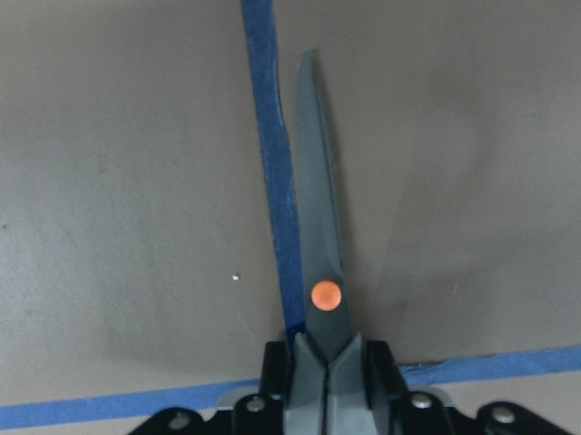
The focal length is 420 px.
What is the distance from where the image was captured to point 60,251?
0.151 meters

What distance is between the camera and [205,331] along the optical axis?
0.155m

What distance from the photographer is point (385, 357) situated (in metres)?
0.142

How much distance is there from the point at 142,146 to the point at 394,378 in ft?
0.369

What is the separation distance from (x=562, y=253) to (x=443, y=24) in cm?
9.0

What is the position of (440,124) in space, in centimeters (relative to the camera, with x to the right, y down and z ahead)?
(5.0, -3.1, 14.3)

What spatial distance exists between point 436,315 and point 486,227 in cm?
3.7

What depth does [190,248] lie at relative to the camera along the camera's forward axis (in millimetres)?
151

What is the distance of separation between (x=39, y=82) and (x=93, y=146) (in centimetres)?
2.7

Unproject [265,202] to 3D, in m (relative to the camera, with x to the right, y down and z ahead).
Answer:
(-0.010, -0.005, 0.148)

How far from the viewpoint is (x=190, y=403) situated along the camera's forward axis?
0.160m

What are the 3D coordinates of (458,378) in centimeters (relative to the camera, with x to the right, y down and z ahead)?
(6.1, 6.1, 15.7)

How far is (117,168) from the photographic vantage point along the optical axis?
0.147 metres

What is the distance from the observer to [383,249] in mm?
149

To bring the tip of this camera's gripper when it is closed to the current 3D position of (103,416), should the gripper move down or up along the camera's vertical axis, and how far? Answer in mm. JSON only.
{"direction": "down", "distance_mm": 19}

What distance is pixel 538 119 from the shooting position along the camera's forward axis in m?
0.142

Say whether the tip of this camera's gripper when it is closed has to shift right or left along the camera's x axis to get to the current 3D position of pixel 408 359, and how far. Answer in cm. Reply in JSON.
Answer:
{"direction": "right", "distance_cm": 3.0}

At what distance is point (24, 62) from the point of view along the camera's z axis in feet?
0.465

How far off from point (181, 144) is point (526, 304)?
0.445ft

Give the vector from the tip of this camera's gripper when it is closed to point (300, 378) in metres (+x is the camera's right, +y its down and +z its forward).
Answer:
(-0.010, -0.003, -0.017)

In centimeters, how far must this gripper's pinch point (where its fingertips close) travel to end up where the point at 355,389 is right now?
1.8

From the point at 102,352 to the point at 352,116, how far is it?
0.126 meters
